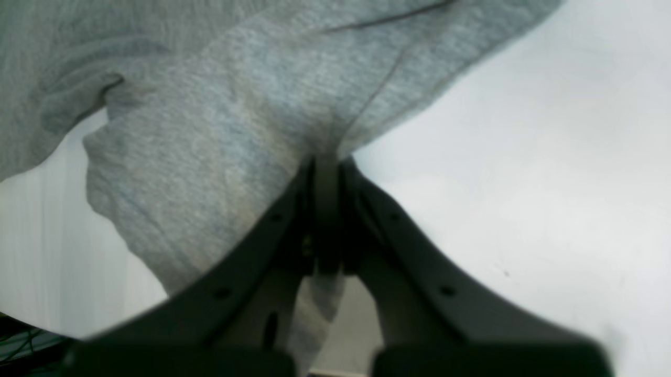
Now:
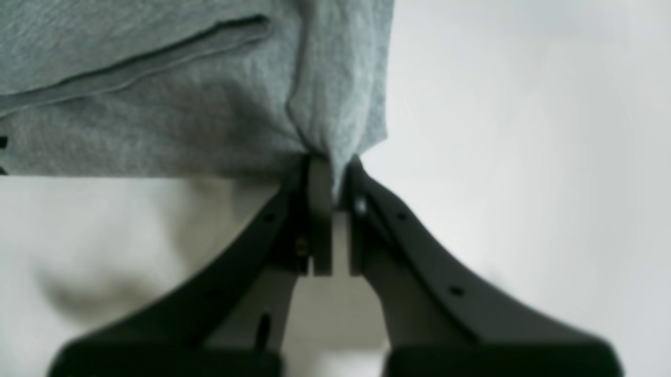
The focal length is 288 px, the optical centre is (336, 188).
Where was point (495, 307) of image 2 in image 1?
on the gripper
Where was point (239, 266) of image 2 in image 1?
on the gripper
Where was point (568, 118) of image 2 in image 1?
out of view
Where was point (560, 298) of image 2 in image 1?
out of view
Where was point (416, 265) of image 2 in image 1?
on the gripper
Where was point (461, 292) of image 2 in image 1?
on the gripper
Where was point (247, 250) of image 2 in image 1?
on the gripper
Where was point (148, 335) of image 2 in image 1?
on the gripper
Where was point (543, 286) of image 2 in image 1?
out of view
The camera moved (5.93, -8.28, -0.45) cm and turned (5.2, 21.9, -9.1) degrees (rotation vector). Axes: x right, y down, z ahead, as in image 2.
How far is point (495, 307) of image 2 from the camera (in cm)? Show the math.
Match in image 1: it moves with the camera, so can't triangulate
Depth ≈ 5.5 cm
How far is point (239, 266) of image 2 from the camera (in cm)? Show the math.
Match in image 1: it moves with the camera, so can't triangulate
Depth ≈ 6.5 cm
